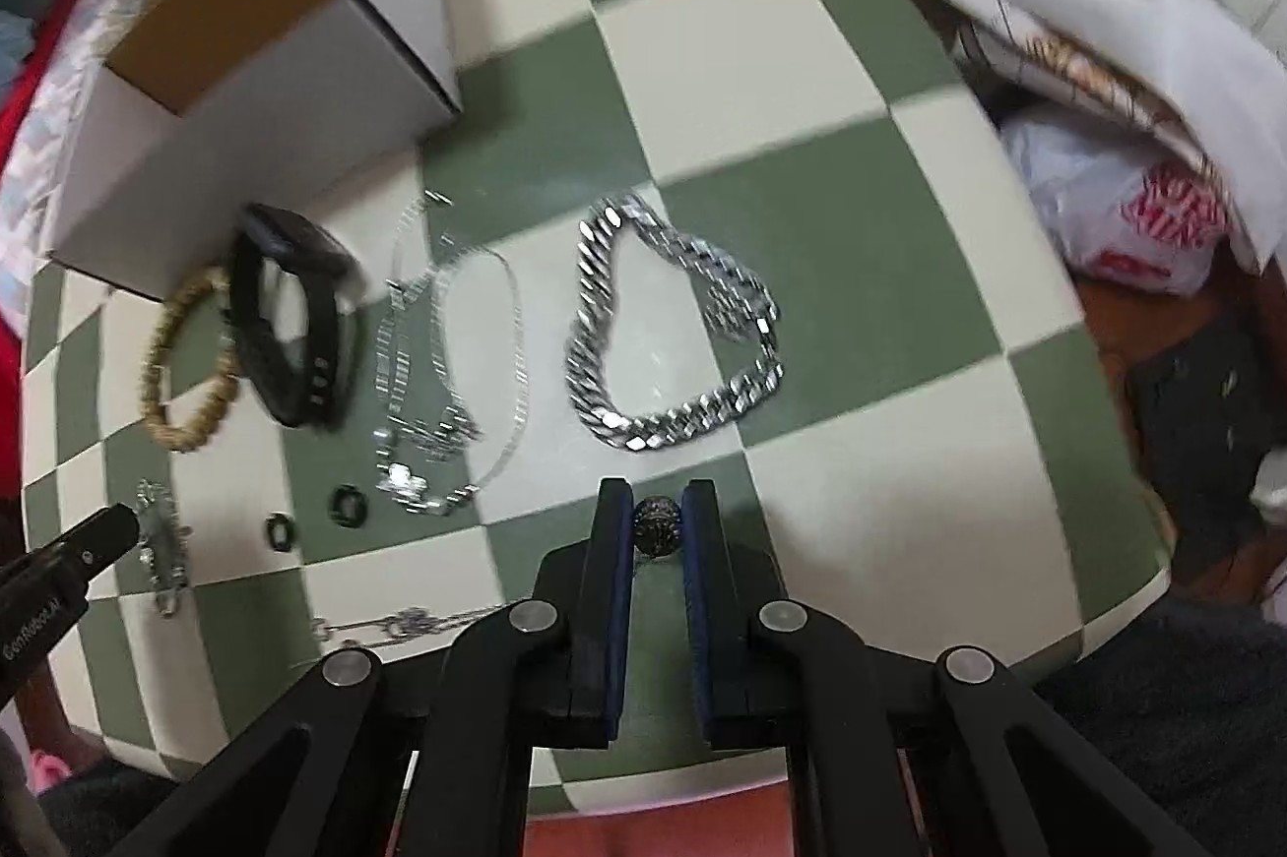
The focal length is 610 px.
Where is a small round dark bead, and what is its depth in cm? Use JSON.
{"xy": [657, 522], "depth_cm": 12.5}
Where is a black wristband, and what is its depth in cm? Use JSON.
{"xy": [291, 315], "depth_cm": 19.5}
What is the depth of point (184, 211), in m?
0.175
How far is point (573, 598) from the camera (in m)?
0.085
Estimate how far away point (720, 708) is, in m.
0.065
